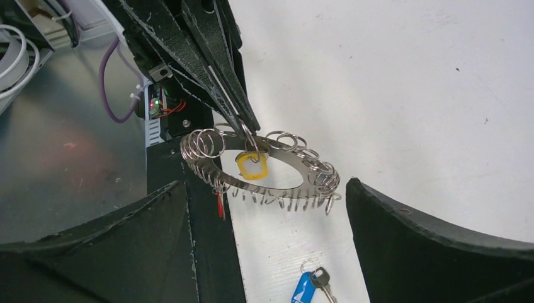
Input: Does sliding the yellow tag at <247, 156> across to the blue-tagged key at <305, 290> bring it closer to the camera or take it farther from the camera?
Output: farther
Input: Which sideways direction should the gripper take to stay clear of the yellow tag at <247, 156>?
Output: right
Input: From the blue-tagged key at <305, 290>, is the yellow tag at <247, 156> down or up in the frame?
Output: up
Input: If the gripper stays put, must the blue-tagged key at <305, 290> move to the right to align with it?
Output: No.
